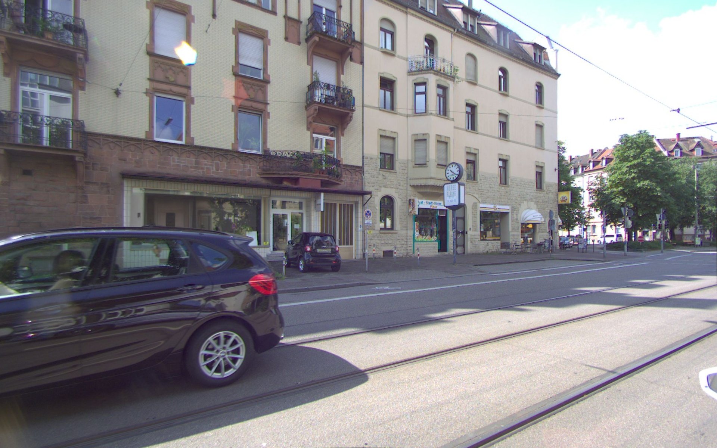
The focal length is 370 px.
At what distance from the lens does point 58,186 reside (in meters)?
13.5

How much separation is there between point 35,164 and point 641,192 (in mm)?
52765

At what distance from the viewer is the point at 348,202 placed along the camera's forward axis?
20835mm

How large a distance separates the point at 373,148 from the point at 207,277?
18.8 m

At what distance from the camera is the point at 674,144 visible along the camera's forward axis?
234 ft

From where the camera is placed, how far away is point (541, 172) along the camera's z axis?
3182 cm

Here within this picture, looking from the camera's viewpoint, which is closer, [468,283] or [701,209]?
[468,283]

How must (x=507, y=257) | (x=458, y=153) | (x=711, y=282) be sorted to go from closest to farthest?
(x=711, y=282) < (x=507, y=257) < (x=458, y=153)

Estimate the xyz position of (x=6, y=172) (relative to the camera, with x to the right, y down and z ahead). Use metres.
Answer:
(-12.27, -1.79, 12.69)

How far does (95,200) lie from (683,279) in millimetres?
20937

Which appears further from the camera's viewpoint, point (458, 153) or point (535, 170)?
point (535, 170)

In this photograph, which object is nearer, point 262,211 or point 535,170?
point 262,211

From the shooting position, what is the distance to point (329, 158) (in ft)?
63.0

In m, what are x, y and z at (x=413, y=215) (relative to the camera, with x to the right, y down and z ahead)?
(3.97, -0.78, 27.85)

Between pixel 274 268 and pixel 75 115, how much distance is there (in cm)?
1446

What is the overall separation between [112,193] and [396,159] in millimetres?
14665

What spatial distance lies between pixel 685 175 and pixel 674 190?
12.3 meters

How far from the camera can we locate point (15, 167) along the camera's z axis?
12855 millimetres

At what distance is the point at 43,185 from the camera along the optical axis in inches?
522

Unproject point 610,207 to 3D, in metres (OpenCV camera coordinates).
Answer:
(29.85, -2.25, 44.07)

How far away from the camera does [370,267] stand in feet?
51.5

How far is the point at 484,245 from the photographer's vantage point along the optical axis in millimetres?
27221

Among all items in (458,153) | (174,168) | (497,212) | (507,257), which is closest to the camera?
(174,168)
